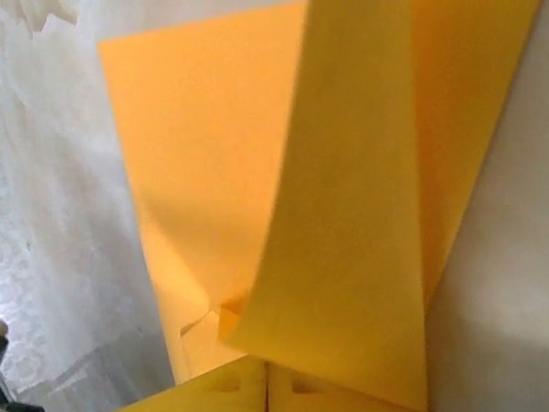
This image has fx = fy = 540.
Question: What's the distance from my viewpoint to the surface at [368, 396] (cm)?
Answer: 7.6 cm

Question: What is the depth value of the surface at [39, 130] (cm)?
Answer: 17.0 cm

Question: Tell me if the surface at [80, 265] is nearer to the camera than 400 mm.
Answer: Yes

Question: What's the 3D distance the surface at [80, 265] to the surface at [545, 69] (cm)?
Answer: 15.9 cm

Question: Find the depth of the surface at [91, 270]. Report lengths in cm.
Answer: 16.9 cm

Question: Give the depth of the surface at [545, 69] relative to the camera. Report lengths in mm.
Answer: 48 mm

